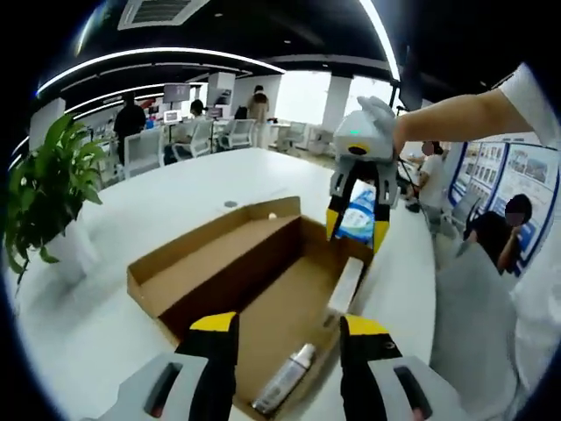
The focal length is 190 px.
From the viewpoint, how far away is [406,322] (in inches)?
10.63

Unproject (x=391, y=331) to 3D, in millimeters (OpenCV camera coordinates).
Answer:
(179, 177, 257)

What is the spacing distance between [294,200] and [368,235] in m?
0.209

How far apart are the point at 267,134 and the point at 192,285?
4.148 metres

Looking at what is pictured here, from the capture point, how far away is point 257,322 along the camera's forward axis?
0.819ft

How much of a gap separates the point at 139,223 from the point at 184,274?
1.019ft

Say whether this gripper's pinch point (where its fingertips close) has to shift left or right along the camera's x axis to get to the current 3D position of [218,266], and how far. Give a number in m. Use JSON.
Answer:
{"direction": "left", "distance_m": 0.089}

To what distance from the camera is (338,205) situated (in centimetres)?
25.9

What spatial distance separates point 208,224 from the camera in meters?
0.356

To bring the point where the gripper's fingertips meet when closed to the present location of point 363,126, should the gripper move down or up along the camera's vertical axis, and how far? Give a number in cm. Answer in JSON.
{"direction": "up", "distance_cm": 16.8}

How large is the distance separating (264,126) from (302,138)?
1490 millimetres

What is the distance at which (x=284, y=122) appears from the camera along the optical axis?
4.636 meters

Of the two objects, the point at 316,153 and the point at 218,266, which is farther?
the point at 316,153

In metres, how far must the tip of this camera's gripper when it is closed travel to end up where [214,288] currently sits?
0.128

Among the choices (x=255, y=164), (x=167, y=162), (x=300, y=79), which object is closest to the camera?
(x=255, y=164)

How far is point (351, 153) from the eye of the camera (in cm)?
20.9

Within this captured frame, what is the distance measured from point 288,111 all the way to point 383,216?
5549mm

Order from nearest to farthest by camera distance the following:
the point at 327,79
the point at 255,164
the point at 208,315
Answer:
the point at 208,315 < the point at 255,164 < the point at 327,79

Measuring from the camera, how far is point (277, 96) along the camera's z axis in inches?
177.83

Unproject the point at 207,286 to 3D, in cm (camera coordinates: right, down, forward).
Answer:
(-9.8, 6.7, 20.0)

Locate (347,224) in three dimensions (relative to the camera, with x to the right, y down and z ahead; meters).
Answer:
(0.145, -0.016, 0.449)

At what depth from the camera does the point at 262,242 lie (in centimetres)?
27.2

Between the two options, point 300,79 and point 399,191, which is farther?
point 300,79

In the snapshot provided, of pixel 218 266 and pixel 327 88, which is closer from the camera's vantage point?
pixel 218 266

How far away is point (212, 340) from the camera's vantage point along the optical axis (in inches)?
2.60

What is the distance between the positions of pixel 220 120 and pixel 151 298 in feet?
12.139

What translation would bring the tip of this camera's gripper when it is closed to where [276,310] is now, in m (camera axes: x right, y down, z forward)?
(-0.018, 0.074, 0.149)
